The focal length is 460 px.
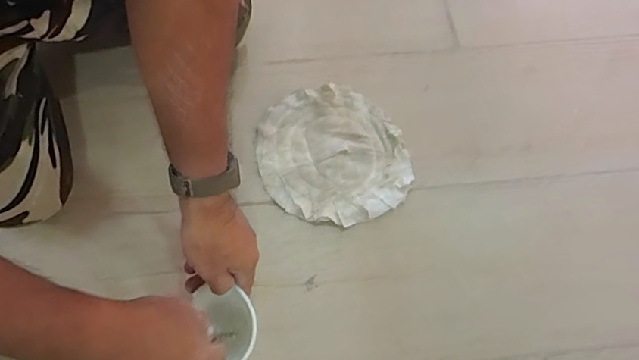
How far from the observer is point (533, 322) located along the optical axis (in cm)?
56.5

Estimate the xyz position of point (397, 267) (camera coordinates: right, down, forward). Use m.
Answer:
(0.088, 0.101, 0.568)

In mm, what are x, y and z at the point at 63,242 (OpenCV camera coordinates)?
(-303, 75, 514)

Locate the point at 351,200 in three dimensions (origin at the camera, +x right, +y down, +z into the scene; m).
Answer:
(0.036, 0.024, 0.570)

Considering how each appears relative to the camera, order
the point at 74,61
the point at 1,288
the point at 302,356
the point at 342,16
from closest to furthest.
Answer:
1. the point at 1,288
2. the point at 302,356
3. the point at 74,61
4. the point at 342,16

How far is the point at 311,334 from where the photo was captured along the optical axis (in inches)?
21.08

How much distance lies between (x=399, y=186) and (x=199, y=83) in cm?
33.7

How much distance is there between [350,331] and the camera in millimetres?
540

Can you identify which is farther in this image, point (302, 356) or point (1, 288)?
point (302, 356)

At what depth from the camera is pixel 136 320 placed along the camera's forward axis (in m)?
0.30

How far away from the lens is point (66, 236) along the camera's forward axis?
517 mm

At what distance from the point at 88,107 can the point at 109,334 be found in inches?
14.74

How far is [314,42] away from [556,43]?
12.77 inches

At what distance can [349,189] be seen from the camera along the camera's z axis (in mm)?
572

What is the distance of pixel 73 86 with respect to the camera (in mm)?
572

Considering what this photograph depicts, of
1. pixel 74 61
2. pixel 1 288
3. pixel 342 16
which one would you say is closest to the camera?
pixel 1 288

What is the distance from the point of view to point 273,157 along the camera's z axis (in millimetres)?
572

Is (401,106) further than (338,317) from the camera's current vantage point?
Yes

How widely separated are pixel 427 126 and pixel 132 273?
417 mm

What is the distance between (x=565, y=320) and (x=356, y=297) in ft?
0.76

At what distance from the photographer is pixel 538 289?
1.881 feet

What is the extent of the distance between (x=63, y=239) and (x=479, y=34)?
0.61 m

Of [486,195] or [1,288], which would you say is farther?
[486,195]
